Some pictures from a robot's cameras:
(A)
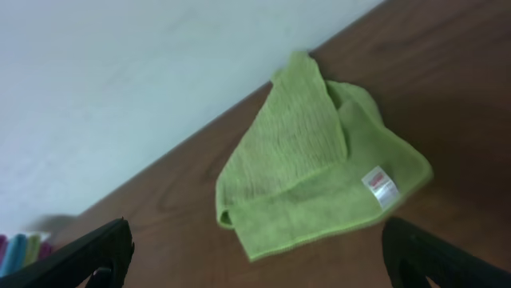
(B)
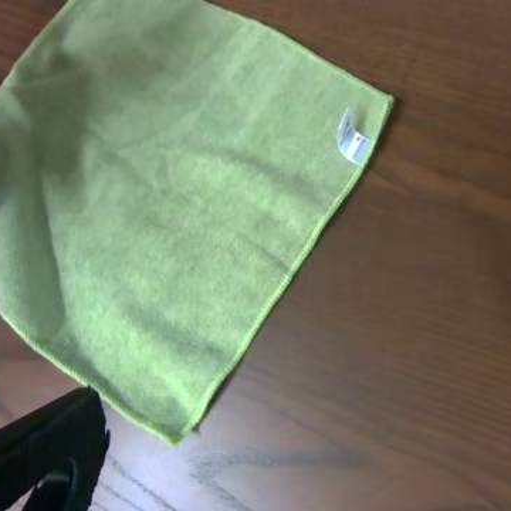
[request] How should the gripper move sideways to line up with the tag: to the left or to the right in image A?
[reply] right
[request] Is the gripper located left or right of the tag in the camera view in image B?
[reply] left
